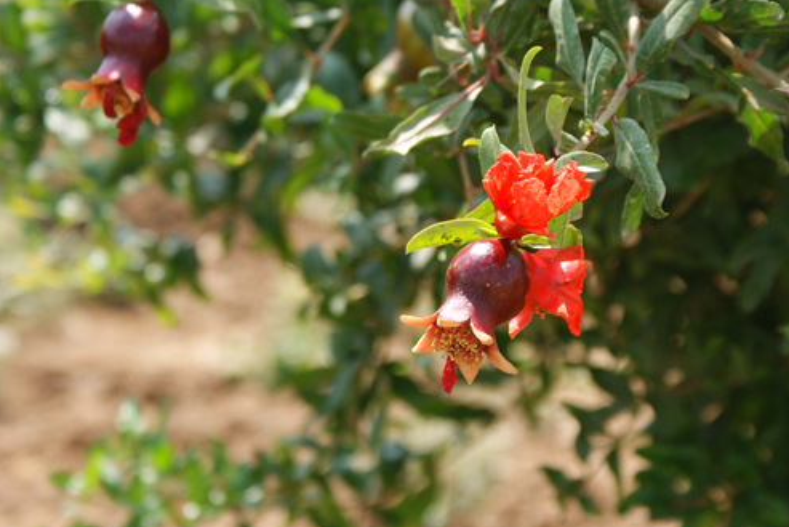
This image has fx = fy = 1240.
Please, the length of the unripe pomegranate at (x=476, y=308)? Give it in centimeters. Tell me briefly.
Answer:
About 5.8 cm.
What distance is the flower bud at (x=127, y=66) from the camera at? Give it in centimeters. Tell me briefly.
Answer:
Roughly 55.9 cm from the viewpoint.
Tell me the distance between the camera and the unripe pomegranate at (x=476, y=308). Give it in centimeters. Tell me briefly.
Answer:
The camera is 44.8 cm from the unripe pomegranate at (x=476, y=308).
